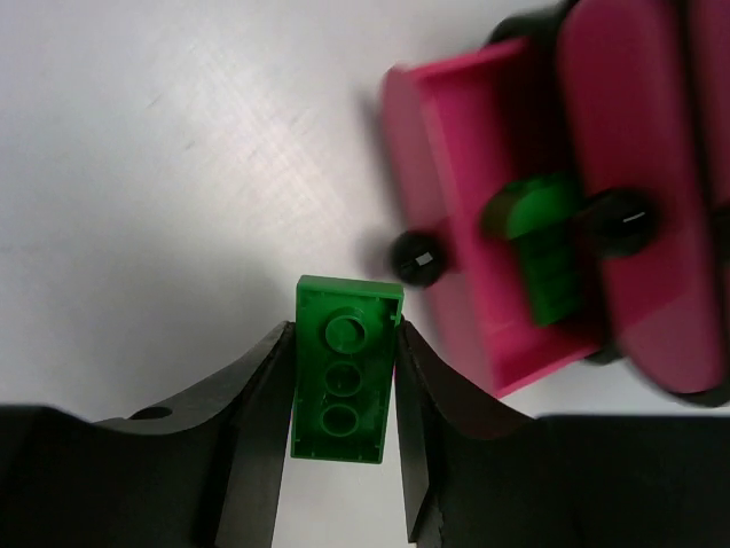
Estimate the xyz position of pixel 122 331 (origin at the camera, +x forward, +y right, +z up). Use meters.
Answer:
(0.217, -0.119, -0.028)

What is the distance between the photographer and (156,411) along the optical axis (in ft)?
0.250

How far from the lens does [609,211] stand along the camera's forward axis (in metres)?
0.178

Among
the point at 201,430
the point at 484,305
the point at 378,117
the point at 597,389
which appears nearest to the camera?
the point at 201,430

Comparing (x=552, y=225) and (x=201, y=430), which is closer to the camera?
(x=201, y=430)

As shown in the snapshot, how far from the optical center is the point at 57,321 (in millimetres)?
208

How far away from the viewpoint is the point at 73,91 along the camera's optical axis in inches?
7.79

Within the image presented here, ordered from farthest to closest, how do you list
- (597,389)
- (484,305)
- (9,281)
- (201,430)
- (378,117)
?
1. (597,389)
2. (484,305)
3. (378,117)
4. (9,281)
5. (201,430)

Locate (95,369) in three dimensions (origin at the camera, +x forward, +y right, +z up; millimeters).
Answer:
(216, -131, -47)

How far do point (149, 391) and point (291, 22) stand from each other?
0.198 m

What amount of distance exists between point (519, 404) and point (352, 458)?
191 millimetres

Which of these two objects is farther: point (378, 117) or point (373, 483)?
point (373, 483)

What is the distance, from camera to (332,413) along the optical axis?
14.6cm

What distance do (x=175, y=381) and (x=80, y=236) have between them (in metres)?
0.083

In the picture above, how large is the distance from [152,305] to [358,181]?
0.123 meters

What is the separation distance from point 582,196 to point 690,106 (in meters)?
0.073

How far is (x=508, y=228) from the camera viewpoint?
0.764 feet

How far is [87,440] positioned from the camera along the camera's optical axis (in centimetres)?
4.1

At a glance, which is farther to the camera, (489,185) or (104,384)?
(489,185)

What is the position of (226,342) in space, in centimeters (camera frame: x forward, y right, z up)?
(23.4, -7.3, -3.6)

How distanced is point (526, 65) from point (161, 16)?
176mm

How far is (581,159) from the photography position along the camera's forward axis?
0.206m

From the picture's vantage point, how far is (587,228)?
0.608 ft
